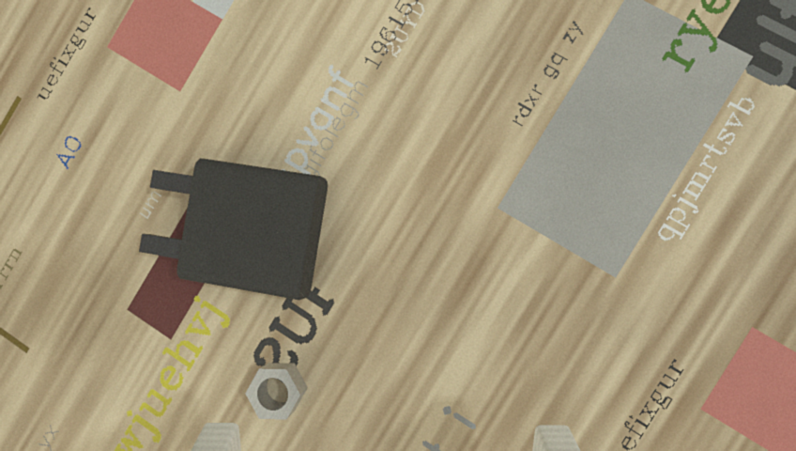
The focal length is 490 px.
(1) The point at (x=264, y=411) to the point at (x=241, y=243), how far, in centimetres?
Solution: 5
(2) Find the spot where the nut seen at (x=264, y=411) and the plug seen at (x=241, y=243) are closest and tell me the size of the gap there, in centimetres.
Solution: 2
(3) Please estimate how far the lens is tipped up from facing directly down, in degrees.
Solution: 7
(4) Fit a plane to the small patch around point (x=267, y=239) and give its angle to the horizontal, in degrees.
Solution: 0
